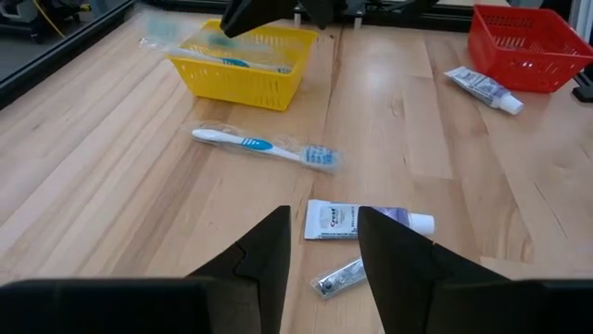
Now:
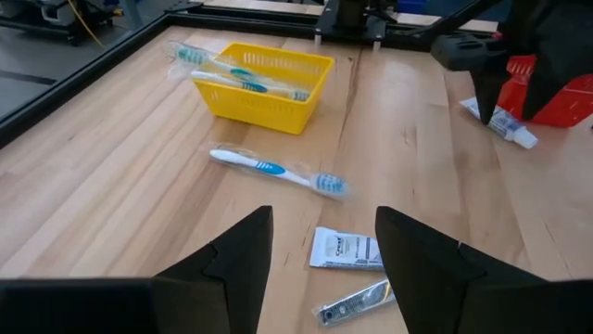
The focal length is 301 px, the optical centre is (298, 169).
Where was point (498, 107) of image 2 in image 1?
[482, 75]
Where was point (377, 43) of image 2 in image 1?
[358, 19]
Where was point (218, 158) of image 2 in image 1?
[201, 137]
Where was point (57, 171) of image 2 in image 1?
[25, 159]
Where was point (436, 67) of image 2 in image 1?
[419, 41]
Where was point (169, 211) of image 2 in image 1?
[151, 193]
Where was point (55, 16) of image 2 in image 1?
[15, 12]
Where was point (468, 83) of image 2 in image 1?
[450, 54]
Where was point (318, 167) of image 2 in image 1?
[306, 140]
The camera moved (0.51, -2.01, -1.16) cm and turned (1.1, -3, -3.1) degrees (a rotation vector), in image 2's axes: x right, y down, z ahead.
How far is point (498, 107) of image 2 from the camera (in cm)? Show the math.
Same point in image 1: (482, 75)
Lens distortion: small
Corrected for the turn = (482, 75) rotated by (-1.1, 3, 3.1) degrees = (508, 89)
Parallax in y = 89 - 107 = -18 px
Pixels from centre = 89 - 169 = -80 px
Depth = (focal length * move down - pixels from centre * move ahead) / parallax = (301 * (-2.01) - (-80) * (-1.16)) / (-18) = (-605.01 - 92.8) / (-18) = -697.81 / (-18) = 38.8 cm
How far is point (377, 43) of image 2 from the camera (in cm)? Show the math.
Same point in image 1: (358, 19)
Lens distortion: small
Corrected for the turn = (358, 19) rotated by (-1.1, 3, 3.1) degrees = (382, 28)
Parallax in y = 28 - 43 = -15 px
Pixels from centre = 28 - 169 = -141 px
Depth = (focal length * move down - pixels from centre * move ahead) / parallax = (301 * (-2.01) - (-141) * (-1.16)) / (-15) = (-605.01 - 163.56) / (-15) = -768.57 / (-15) = 51.2 cm
